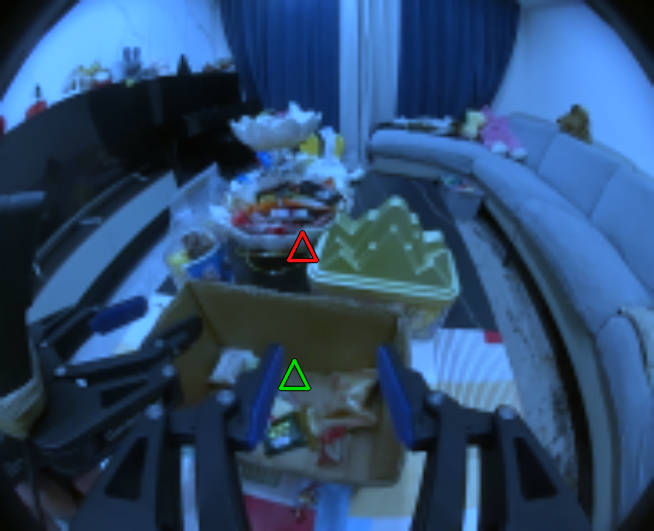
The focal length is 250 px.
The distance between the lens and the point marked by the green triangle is 0.325m.
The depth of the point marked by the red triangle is 0.428m.
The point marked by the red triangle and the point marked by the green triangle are 0.213m apart.
